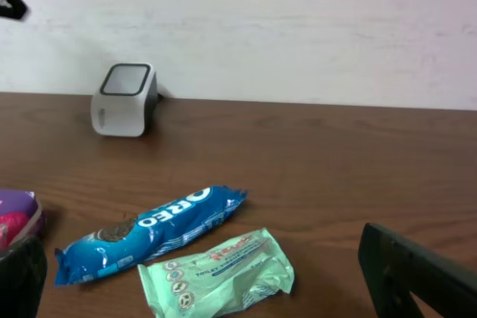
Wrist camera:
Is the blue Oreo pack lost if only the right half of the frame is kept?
yes

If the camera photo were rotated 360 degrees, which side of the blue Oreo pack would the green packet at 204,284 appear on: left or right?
right

